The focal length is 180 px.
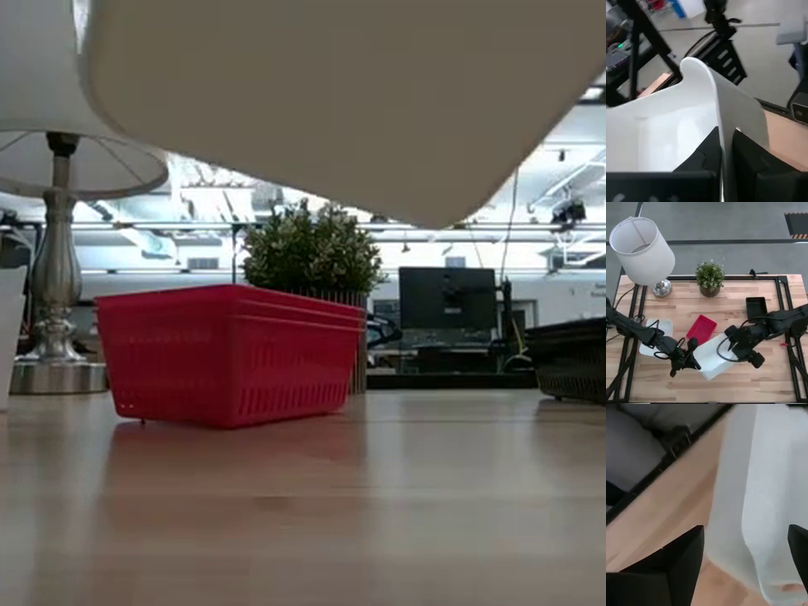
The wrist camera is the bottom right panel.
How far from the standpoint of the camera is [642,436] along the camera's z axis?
2.003ft

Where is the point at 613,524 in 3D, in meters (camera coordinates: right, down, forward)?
(-0.169, 0.036, 0.359)

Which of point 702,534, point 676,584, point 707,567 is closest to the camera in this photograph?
point 676,584

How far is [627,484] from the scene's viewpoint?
640 mm

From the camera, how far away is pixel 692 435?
379mm

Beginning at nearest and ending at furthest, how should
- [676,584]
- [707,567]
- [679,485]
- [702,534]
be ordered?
[676,584] → [702,534] → [707,567] → [679,485]

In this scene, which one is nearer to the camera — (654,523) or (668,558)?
(668,558)

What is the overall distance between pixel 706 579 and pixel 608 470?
0.495 metres

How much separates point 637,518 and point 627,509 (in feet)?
0.081

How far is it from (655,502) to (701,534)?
0.280 metres

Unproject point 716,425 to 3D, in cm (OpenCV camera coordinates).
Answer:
(2.1, -17.0, 38.9)

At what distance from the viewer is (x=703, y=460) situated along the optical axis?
37.2 cm

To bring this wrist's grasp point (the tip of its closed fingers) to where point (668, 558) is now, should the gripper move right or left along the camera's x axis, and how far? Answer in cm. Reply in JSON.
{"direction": "left", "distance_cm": 4.0}

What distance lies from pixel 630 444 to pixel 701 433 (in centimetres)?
29.8

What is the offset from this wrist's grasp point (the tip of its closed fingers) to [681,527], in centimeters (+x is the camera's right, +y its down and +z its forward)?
(-7.2, 2.3, 24.0)

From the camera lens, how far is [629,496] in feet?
1.200

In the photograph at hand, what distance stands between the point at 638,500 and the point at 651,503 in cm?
2.4

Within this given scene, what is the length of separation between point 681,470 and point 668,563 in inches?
12.55

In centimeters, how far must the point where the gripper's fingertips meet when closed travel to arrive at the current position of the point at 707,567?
24.1

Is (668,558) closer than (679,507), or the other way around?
(668,558)

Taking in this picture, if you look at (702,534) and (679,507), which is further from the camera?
(679,507)

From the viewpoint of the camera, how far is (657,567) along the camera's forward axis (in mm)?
65

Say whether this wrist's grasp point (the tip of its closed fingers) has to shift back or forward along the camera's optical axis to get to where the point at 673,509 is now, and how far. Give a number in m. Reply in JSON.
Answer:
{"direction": "forward", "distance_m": 0.249}

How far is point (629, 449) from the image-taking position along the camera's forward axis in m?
0.581

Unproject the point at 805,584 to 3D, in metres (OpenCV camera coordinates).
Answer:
(0.048, 0.038, 0.082)

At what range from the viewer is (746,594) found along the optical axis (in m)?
0.312

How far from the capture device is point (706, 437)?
38.4 centimetres
